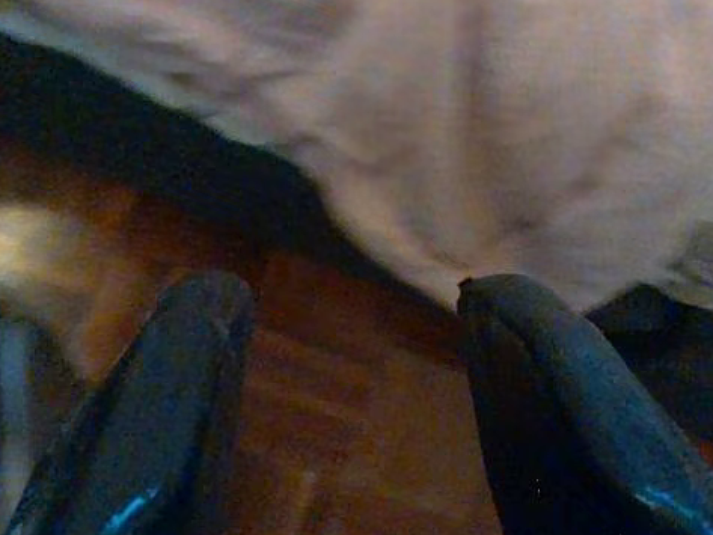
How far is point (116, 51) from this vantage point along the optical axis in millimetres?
221

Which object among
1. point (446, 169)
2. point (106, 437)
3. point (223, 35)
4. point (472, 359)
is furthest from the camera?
point (446, 169)

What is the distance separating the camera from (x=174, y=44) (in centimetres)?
20.6

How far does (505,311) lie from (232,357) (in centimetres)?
3.7

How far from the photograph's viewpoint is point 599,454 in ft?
0.192

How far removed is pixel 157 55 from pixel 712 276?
27.2 centimetres

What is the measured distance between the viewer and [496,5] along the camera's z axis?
0.558 ft

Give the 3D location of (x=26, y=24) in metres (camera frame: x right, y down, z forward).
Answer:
(-0.128, -0.094, 0.222)

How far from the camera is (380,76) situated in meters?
0.201

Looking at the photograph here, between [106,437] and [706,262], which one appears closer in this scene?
[106,437]

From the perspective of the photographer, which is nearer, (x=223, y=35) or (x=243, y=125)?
(x=223, y=35)

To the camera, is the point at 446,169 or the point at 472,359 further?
the point at 446,169

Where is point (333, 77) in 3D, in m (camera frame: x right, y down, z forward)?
(-0.008, -0.066, 0.205)

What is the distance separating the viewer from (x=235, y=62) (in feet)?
0.687

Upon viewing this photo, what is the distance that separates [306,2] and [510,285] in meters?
0.127

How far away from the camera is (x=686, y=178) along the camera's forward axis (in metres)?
0.216

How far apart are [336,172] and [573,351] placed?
7.91 inches

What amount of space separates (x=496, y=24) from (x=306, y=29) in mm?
59

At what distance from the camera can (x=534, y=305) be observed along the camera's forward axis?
0.260 ft

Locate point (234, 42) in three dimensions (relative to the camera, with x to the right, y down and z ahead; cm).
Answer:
(-4.2, -7.7, 20.1)

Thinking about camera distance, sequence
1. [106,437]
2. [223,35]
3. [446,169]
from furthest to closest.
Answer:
[446,169] → [223,35] → [106,437]

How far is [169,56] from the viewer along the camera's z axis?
0.705ft

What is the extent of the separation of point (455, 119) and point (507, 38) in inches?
1.53
